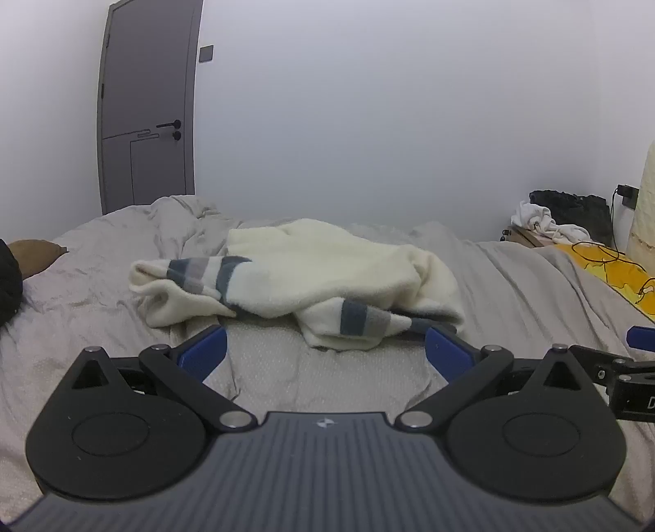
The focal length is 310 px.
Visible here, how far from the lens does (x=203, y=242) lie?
0.75 metres

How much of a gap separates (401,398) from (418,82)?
1174 mm

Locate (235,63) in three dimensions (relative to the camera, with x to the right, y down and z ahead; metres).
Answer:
(-0.451, -0.916, 1.204)

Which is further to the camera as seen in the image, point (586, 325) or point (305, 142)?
point (305, 142)

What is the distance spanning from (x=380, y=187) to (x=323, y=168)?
0.26 meters

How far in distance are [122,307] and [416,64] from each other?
4.220 feet

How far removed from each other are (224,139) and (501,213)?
1.32 m

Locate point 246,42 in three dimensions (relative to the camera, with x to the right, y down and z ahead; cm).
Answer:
(-39.5, -100.8, 115.5)

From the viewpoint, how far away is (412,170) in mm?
1204

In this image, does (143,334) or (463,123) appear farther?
(463,123)

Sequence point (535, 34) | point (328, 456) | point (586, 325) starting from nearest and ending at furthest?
point (328, 456), point (586, 325), point (535, 34)

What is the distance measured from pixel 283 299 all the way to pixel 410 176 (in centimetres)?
94.4

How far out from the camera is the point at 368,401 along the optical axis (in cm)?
35.5

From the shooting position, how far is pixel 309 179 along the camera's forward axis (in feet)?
4.30

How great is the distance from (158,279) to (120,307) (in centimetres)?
15.5

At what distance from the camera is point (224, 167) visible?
138.6 centimetres

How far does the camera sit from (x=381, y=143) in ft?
3.92

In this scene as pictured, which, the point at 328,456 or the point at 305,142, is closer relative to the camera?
the point at 328,456

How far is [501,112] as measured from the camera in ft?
3.38

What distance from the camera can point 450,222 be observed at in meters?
1.24

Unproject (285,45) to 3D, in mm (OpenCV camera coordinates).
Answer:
(-198, -942, 1129)

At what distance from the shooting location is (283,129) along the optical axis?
1264 mm

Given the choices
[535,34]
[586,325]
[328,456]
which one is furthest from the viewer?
[535,34]
